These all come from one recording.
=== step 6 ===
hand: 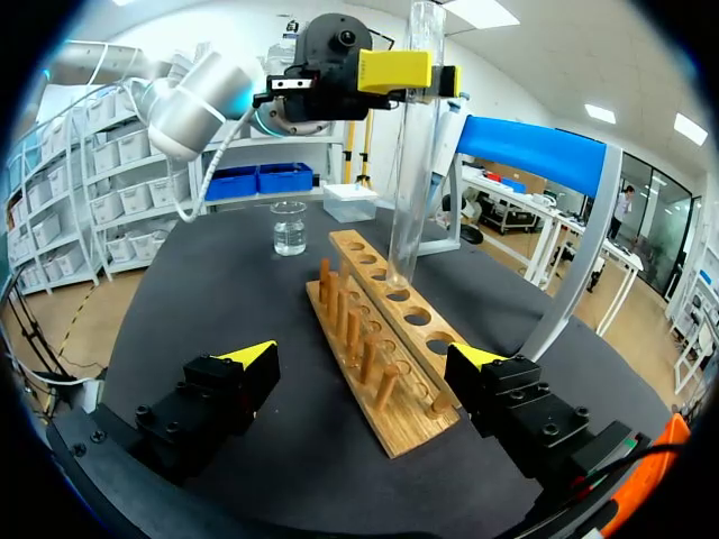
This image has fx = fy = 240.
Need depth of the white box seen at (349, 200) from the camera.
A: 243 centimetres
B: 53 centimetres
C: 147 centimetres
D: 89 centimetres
B
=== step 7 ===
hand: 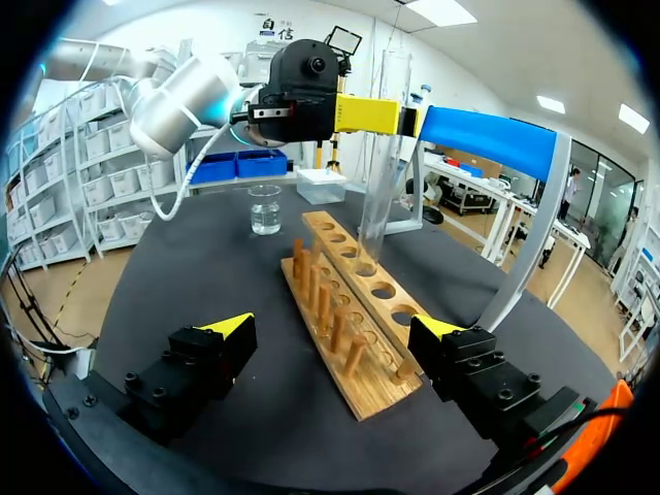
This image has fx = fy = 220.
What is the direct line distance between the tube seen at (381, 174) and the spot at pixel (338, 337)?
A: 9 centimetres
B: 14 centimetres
B
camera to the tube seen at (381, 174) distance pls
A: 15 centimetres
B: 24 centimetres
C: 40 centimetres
A
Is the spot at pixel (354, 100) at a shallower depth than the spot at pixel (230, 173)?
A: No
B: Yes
B
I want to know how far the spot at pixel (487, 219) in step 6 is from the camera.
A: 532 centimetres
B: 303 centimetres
B
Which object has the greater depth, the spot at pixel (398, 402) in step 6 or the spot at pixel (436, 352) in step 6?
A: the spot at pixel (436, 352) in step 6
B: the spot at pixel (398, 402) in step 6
A
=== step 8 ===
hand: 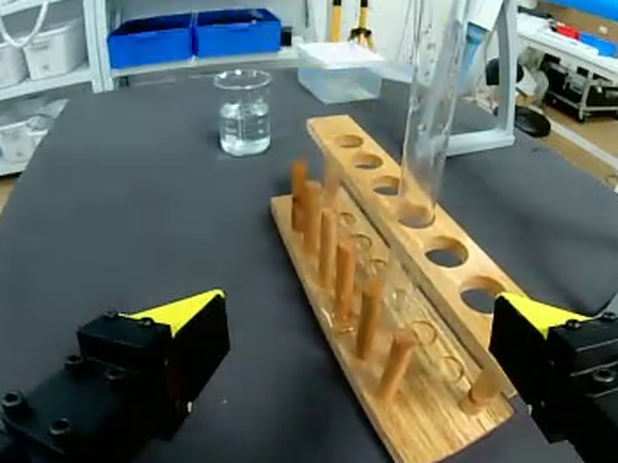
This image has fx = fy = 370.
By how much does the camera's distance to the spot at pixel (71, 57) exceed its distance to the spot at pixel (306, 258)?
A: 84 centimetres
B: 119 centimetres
B
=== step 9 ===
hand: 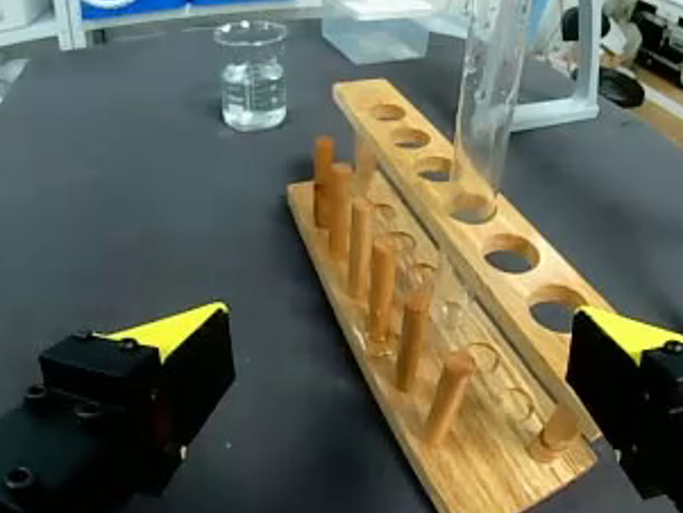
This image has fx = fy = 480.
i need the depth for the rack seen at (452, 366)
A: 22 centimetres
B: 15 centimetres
B
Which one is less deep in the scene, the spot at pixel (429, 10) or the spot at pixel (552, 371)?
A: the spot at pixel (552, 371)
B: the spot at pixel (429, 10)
A
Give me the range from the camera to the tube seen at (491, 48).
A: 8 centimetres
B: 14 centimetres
B
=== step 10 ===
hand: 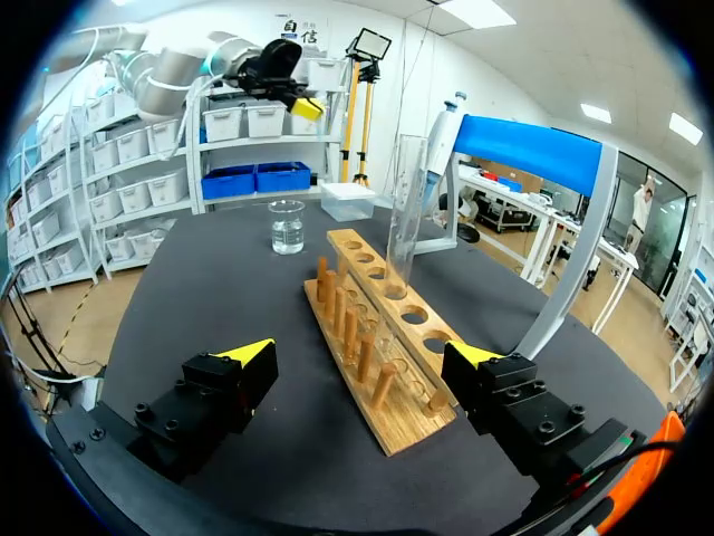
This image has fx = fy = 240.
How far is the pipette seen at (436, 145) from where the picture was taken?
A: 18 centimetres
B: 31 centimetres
B
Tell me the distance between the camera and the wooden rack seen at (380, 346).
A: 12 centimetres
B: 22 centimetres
B
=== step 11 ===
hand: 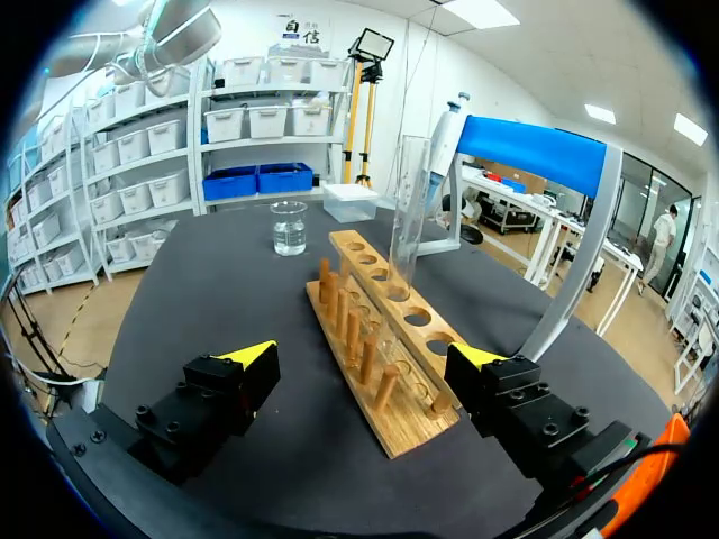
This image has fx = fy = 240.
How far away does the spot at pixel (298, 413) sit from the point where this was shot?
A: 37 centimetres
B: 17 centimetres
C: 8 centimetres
B
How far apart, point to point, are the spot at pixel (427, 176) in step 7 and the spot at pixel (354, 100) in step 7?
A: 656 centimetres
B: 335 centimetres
B
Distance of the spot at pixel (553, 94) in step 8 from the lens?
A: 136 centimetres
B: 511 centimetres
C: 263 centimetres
C
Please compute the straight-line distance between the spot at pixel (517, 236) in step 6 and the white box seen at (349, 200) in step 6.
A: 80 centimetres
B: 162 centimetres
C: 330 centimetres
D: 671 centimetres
C
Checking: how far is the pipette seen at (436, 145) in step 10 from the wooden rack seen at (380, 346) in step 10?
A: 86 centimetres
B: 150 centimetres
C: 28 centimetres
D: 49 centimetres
C
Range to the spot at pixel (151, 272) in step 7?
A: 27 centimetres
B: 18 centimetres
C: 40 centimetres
A
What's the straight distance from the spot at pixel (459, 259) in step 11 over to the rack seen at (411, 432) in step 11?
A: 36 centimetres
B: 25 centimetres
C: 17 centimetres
A
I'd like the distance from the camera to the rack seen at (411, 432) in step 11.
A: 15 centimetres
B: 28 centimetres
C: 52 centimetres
A
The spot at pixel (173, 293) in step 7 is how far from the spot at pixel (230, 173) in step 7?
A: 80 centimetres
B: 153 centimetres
B
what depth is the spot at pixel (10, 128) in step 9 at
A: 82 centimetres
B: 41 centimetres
B
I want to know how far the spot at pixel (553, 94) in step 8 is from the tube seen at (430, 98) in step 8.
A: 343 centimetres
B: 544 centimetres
A
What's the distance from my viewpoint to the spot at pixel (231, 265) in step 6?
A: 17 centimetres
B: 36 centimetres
B
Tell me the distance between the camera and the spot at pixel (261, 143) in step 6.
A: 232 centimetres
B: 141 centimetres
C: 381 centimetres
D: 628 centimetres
B
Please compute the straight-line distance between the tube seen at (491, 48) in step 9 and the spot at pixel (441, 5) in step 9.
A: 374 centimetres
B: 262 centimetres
B
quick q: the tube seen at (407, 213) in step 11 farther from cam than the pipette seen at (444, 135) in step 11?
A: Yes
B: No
B
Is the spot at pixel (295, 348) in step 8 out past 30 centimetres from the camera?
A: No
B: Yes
A
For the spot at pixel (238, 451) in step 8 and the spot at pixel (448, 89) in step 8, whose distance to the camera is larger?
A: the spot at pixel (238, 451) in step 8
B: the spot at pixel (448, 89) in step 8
A
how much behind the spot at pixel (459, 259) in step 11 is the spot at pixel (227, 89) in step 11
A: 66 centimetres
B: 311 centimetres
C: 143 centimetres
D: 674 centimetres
A
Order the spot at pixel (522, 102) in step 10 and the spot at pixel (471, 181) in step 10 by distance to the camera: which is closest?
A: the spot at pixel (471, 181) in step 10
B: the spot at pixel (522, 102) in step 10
A
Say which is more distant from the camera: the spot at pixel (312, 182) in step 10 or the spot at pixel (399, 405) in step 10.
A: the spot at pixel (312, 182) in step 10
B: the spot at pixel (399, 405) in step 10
A
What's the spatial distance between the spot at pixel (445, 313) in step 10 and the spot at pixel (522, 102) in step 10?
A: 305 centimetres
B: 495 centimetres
B
